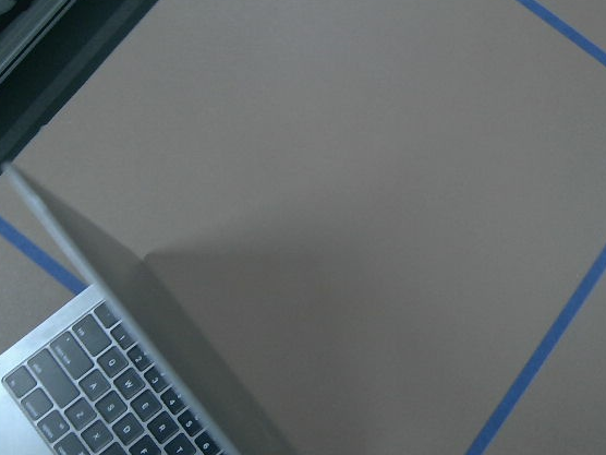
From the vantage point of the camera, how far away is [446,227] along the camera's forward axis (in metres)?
0.398

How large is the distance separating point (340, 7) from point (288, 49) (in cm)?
5.8

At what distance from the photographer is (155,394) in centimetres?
36.4

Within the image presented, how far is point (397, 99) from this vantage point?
1.348ft

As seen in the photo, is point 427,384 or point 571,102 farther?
point 571,102

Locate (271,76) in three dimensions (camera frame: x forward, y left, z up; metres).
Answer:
(0.411, 0.025, 0.122)

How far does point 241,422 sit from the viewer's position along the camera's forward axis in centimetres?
23.1

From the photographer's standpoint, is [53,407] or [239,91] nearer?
[53,407]

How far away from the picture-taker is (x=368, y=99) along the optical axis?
41.0 cm

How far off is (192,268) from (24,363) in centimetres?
13.4

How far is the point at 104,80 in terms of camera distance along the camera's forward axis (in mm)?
407

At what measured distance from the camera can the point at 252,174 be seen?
40.0cm

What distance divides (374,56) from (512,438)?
31.8cm

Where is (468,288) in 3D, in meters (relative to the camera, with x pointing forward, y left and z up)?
(0.391, -0.129, -0.048)

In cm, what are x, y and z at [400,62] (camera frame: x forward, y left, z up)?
(41.5, -8.0, 13.5)

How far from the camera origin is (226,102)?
407 millimetres

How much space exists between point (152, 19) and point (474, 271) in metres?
0.329

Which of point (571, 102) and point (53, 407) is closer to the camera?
point (53, 407)

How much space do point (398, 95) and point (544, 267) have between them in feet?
0.591

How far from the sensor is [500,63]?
0.417 meters

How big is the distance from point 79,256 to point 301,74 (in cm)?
28.7
